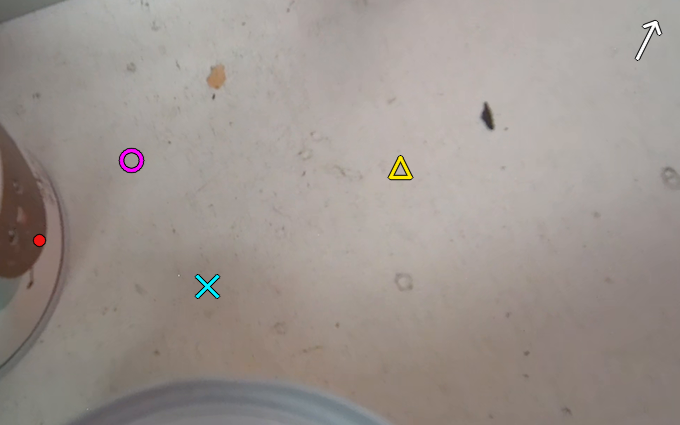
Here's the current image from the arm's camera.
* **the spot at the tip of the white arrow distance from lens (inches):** 6.7
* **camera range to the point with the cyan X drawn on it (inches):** 4.7
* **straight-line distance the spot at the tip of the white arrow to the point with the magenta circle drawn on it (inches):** 6.3
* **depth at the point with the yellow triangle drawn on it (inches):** 5.6
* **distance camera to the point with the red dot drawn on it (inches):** 3.8
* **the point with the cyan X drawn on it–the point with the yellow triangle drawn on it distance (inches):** 2.4
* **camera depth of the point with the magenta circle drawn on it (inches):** 4.9
